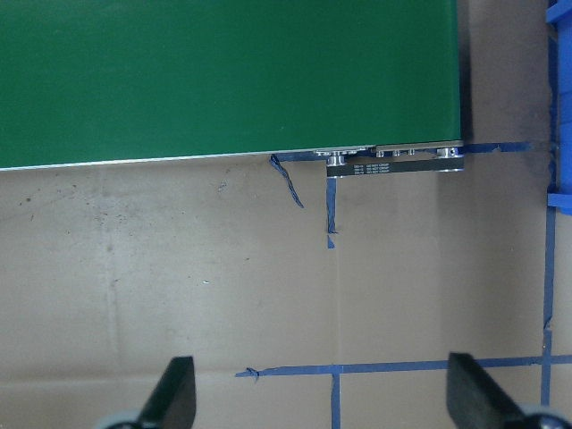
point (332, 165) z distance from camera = 402 millimetres
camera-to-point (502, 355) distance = 468 millimetres
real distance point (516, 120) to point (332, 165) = 212 millimetres
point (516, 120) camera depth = 443 millimetres
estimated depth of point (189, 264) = 461 millimetres
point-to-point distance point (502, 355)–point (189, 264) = 366 millimetres
